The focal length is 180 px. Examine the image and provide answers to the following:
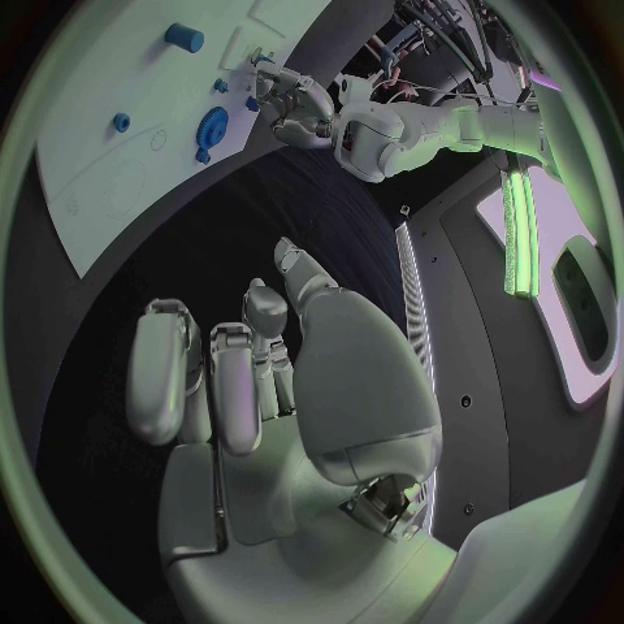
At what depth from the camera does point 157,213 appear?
0.221 metres

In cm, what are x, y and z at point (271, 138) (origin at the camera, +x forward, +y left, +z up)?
(44.5, 11.4, 44.0)

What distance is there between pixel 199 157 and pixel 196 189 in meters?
0.101

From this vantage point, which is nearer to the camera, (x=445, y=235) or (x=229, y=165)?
(x=229, y=165)

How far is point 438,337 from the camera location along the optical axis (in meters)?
1.337

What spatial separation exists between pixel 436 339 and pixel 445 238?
121.2 centimetres

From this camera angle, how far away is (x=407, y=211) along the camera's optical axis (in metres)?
2.611

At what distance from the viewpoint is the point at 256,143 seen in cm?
39.7

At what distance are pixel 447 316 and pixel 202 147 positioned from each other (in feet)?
6.209

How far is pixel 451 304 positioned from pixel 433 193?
6.615 feet

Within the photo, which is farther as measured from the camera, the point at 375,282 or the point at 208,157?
the point at 375,282

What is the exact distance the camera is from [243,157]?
15.53 inches

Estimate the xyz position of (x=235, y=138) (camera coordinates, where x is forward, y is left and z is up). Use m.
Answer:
(0.283, 0.150, 0.294)

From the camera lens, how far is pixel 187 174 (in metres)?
0.227

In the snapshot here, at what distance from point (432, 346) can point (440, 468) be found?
85.0cm

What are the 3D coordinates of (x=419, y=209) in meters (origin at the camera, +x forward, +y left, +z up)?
(2.563, -2.002, 1.464)

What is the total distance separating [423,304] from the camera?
1668mm

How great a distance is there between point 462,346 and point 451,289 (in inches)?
21.89

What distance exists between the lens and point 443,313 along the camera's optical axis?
54.80 inches

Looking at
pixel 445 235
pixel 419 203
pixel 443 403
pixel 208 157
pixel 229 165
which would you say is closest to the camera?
pixel 208 157

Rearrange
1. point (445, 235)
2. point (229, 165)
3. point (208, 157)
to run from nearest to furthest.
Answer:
1. point (208, 157)
2. point (229, 165)
3. point (445, 235)

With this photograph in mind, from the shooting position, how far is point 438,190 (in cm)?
224.1
